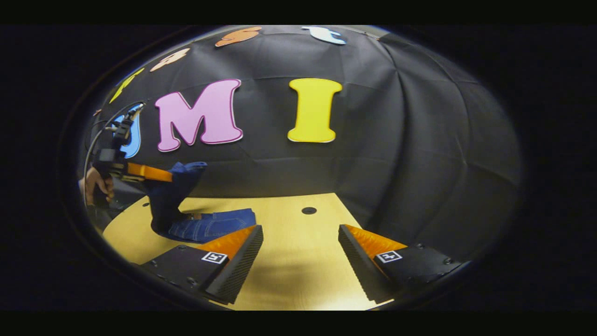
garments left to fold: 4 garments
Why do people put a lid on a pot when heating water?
A lid keeps heat and steam in, so the water boils sooner.
Depth reading at the spot at pixel column 270, row 101? Report lengths in cm. No need to be exact. Just the number.
34
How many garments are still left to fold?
There are 4 garments left to fold.
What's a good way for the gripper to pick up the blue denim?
Pinch a fold of the fabric firmly between the jaws and lift it slowly so it doesn't slip or snag.
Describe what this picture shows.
A wide-angle view from a gripper shows a light wooden table with dark blue denim on it, in front of a black cloth backdrop decorated with colourful letters.
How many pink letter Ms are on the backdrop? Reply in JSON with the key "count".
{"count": 1}
